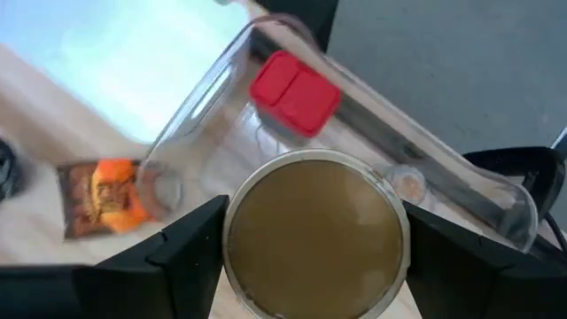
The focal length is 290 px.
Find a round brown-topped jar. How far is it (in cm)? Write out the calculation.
Pixel: (314, 232)
Endpoints: (222, 233), (409, 233)
Apparent size = 409 - 222 = 187 px
Actual size: about 5.7 cm
Distance from the camera = focal length * actual size / apparent size = 290 * 5.7 / 187 = 8.8 cm
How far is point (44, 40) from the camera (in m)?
0.268
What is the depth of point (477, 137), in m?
1.190
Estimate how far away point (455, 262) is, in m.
0.069
